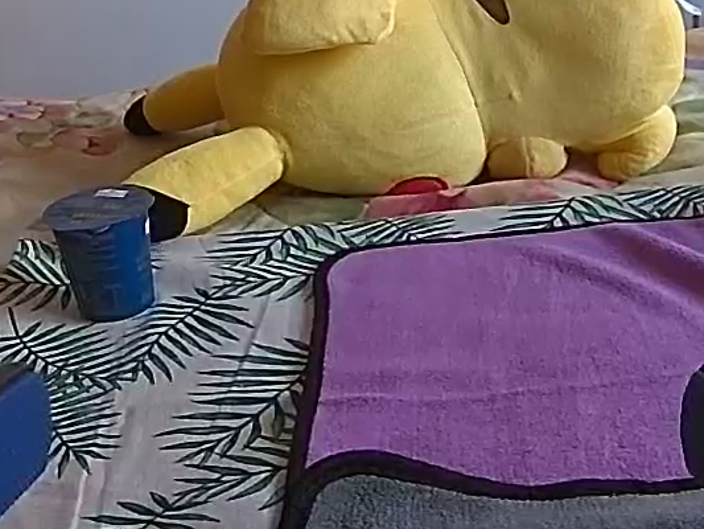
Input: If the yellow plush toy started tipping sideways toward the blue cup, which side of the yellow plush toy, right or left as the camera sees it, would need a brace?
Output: left
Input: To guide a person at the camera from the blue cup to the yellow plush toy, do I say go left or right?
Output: right
